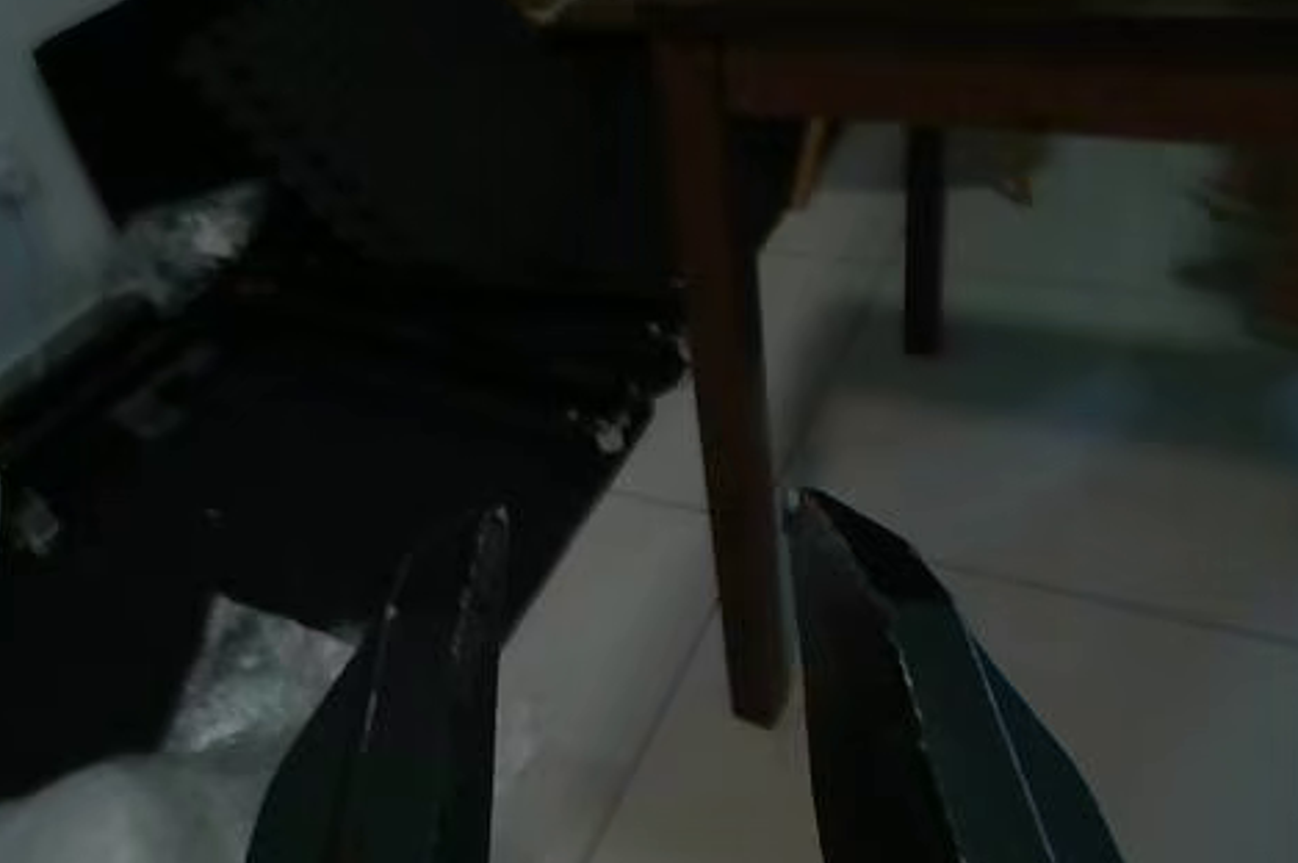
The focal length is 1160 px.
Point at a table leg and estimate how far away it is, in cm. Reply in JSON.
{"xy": [690, 73], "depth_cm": 69.9}
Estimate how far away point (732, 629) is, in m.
1.01
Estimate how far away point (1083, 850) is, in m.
0.07
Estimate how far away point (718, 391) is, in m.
0.85
